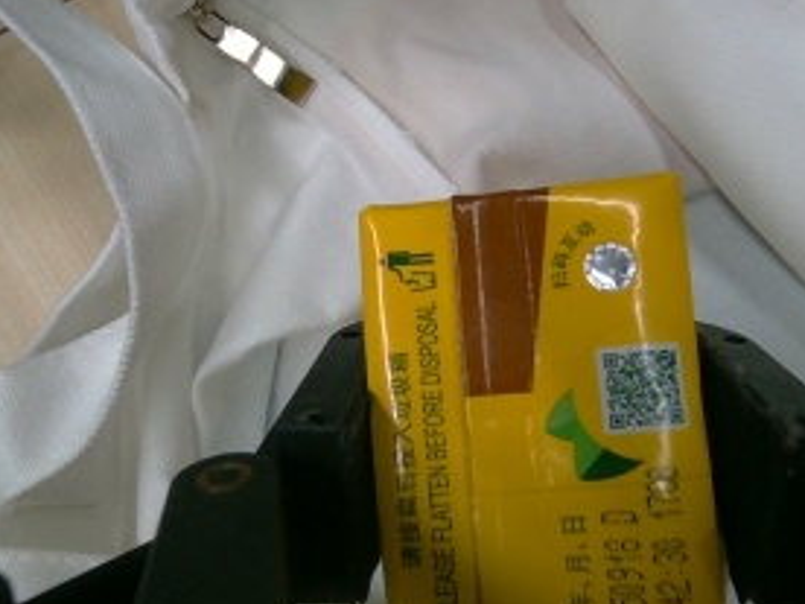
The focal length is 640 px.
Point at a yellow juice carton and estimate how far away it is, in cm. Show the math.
Position in the image: (500, 264)
Edges: (375, 451), (700, 419)
Span in the image = √((700 − 375)² + (451 − 419)²) = 327 px
Real span ≈ 3.6 cm
Depth = focal length × real span / span in the image = 640 × 3.6 / 327 = 7.0 cm
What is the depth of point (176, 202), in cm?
12.5
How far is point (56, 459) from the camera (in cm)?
12.4
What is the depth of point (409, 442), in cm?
6.8
